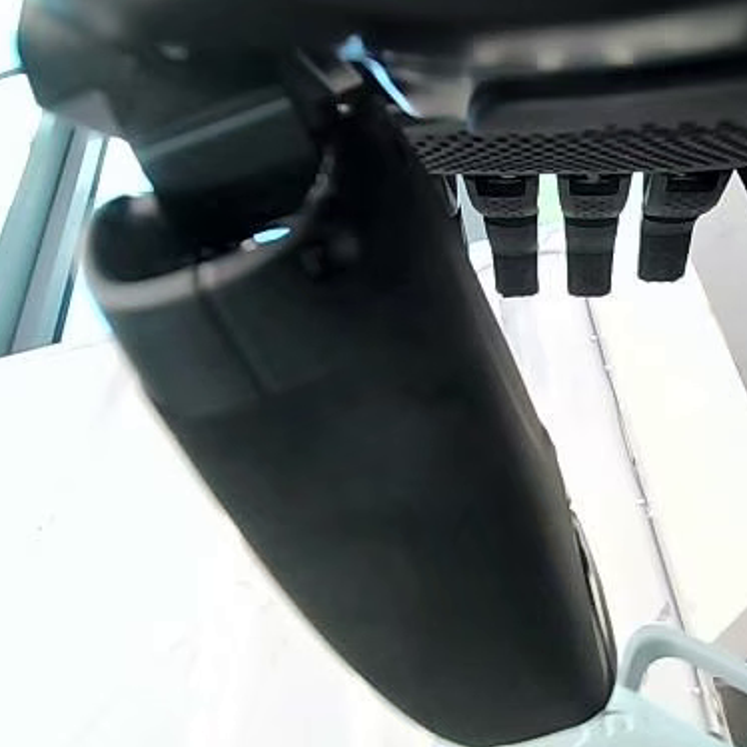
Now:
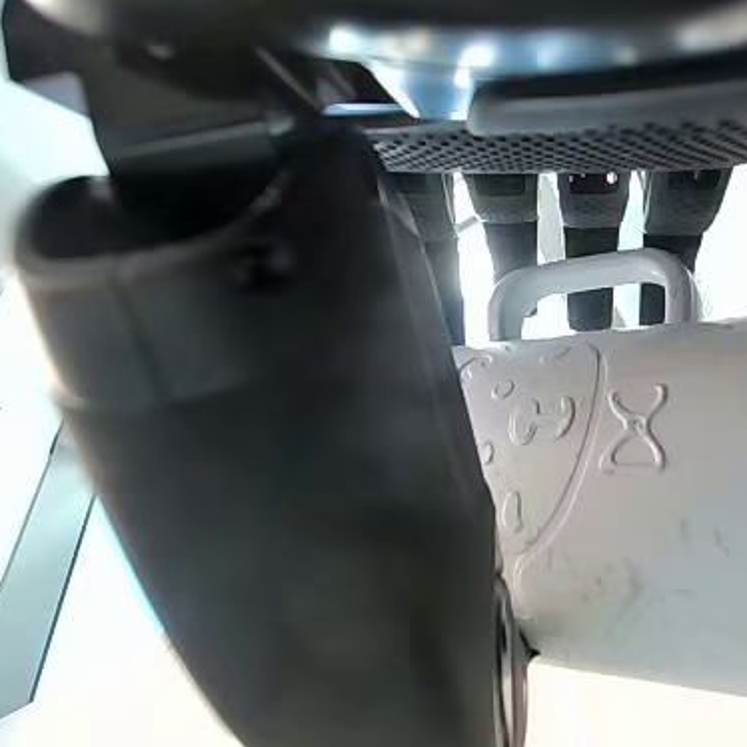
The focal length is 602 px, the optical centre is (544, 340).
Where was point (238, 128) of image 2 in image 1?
moved
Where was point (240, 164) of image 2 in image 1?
on the gripper
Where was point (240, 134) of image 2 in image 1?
moved
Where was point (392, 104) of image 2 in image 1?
on the gripper
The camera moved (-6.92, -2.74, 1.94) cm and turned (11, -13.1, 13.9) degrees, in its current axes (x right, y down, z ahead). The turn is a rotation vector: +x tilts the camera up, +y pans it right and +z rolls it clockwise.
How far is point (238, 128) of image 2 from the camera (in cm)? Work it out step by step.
In image 1: it moved, so can't triangulate
Estimated depth: about 4.8 cm
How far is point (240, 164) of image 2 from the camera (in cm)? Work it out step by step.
In image 1: it moves with the camera, so can't triangulate
Estimated depth: about 4.8 cm
